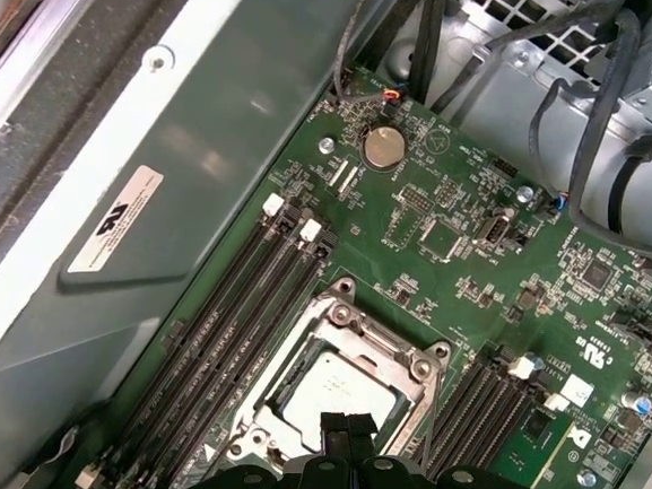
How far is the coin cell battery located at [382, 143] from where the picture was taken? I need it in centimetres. Around 21.5 centimetres.
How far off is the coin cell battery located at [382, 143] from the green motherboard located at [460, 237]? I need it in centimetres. Around 6.0 centimetres.
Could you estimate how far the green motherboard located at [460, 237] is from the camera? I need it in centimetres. Around 22.1 centimetres.
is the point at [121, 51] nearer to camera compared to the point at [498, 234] Yes.
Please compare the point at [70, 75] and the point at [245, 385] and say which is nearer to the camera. The point at [70, 75].
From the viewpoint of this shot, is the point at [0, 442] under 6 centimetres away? No.
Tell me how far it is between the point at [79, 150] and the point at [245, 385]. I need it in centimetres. Around 16.7 centimetres.
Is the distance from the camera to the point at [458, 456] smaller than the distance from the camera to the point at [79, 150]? No.
